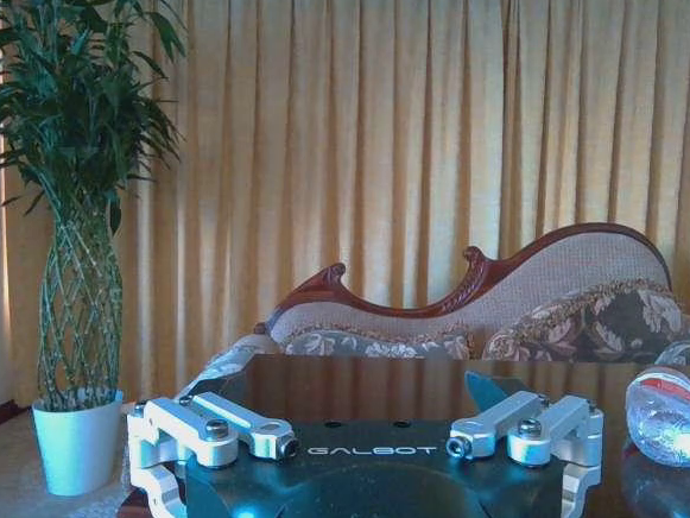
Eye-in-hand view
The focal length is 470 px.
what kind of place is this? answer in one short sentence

it looks like a living room or lounge with an ornate sofa and long curtains.

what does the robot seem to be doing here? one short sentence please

it seems to be holding its open gripper by a table, maybe getting ready to pick something up.

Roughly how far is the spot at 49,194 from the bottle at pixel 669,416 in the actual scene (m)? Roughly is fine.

2.0

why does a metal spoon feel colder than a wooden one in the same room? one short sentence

metal conducts heat away from your hand faster than wood does.

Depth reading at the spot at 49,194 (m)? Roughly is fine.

1.7

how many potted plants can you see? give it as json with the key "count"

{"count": 1}

